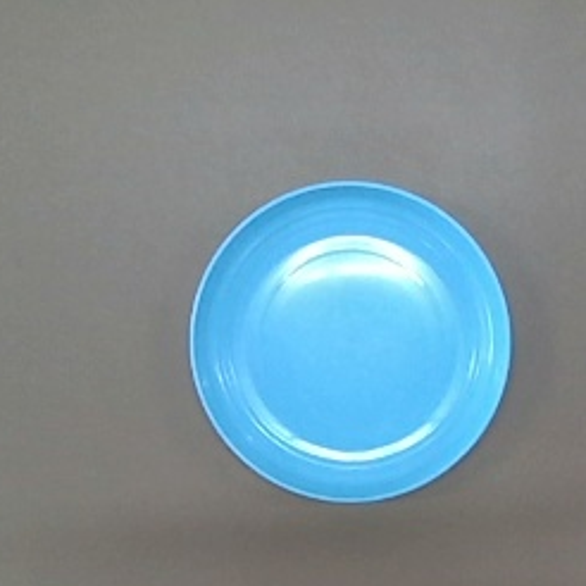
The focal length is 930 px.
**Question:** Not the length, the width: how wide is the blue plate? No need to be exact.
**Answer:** About 0.20 meters across.

